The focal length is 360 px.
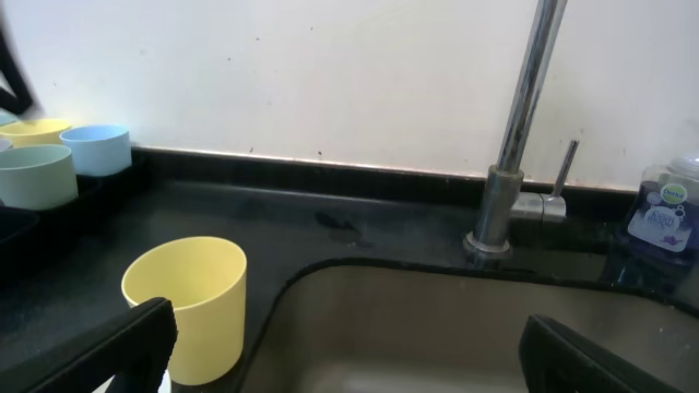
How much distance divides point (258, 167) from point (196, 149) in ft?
0.332

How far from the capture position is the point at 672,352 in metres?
0.344

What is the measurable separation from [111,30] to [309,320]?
454mm

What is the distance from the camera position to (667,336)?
1.149ft

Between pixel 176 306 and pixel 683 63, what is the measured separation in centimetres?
59.5

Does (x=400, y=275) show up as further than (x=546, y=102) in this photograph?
No

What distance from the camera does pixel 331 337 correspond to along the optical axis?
376 millimetres

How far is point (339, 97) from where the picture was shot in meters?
0.476

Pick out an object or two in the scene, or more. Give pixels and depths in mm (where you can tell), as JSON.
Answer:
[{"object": "yellow cup", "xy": [192, 300]}, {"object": "faucet", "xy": [513, 142], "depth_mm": 366}, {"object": "soap bottle", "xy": [664, 213], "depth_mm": 398}]

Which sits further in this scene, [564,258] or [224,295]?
[564,258]

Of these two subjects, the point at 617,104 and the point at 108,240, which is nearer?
the point at 108,240

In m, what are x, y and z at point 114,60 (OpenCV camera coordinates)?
(-0.320, -0.191, 0.486)

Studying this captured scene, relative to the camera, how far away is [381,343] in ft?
1.273

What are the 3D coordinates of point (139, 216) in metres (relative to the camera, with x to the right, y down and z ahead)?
(-0.268, 0.021, 0.456)

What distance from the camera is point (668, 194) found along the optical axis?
39.4cm

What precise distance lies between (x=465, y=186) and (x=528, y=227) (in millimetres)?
95

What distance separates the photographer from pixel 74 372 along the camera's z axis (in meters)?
0.063

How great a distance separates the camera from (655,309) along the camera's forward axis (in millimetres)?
363
